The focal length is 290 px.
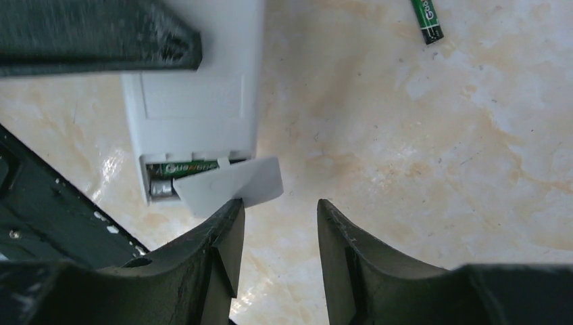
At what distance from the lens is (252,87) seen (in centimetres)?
11.5

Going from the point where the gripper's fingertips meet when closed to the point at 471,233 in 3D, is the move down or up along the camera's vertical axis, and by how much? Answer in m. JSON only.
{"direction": "down", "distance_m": 0.028}

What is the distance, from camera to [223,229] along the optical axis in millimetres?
101

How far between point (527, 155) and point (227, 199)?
7.38 inches

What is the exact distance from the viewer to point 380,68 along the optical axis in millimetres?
184

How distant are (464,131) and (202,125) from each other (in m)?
0.163

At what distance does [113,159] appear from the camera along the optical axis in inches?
9.40

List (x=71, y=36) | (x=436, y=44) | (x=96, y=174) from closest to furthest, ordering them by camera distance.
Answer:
(x=71, y=36)
(x=436, y=44)
(x=96, y=174)

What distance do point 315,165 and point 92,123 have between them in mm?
180

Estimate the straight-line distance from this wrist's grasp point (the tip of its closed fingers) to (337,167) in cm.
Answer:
7.3

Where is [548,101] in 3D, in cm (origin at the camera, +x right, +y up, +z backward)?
(15.7, 3.7, -17.3)

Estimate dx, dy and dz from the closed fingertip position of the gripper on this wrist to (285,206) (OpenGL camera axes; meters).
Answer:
(0.003, -0.011, -0.074)

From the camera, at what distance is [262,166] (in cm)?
13.7

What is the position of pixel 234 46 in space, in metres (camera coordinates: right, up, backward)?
(-0.019, 0.042, -0.105)

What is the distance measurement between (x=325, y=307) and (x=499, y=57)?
0.218 m

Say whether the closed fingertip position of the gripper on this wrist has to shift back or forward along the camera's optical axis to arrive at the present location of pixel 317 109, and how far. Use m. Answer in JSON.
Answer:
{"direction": "forward", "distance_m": 0.049}

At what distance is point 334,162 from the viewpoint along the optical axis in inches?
8.13

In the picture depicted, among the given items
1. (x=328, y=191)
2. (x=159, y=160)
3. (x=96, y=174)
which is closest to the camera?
(x=159, y=160)

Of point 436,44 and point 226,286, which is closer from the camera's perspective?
point 226,286

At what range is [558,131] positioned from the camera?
176mm

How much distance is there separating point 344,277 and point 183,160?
0.082m

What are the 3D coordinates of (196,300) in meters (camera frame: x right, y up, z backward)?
(-0.022, -0.033, -0.070)

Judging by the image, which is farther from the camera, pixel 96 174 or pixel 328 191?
pixel 96 174

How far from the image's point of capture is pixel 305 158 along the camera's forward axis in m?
0.210

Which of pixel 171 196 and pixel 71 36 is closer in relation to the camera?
pixel 71 36

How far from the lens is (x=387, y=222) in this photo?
212 millimetres

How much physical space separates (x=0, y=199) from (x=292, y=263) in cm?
27.1
